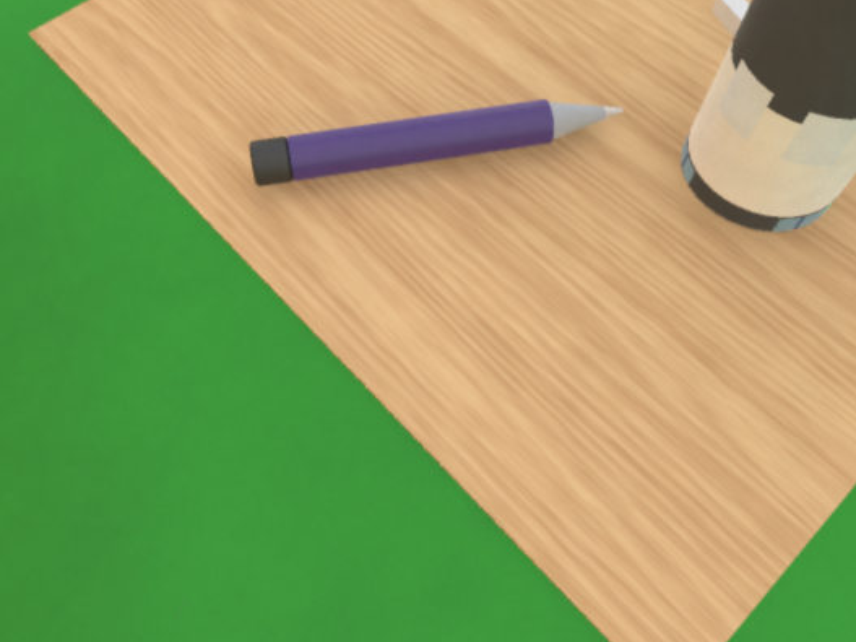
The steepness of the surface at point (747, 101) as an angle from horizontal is 90 degrees.
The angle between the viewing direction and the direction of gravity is 27 degrees.
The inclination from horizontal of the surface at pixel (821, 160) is 90 degrees.
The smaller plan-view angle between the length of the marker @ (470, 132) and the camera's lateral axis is 12 degrees.
